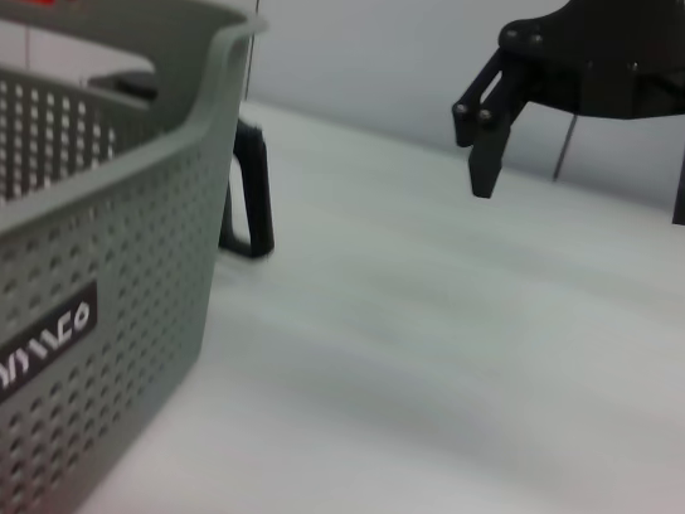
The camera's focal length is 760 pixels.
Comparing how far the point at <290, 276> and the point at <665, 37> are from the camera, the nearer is the point at <665, 37>.
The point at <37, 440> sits twenty-seven centimetres from the camera.
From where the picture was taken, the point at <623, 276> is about sixty-six centimetres away.
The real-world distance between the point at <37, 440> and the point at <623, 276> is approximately fifty-three centimetres.
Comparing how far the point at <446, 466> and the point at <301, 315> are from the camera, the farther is the point at <301, 315>.
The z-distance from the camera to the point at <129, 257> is twenty-nine centimetres.
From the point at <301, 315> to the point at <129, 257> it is twenty-two centimetres.
